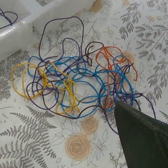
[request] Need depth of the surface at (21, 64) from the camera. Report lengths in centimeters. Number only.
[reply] 34.9
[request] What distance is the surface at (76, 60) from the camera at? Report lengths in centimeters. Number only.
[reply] 37.2
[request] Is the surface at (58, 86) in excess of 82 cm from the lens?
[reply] no
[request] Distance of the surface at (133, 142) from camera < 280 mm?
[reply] yes
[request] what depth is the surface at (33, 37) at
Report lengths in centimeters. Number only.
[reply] 37.3
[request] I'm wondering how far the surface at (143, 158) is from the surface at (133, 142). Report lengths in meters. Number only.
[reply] 0.014
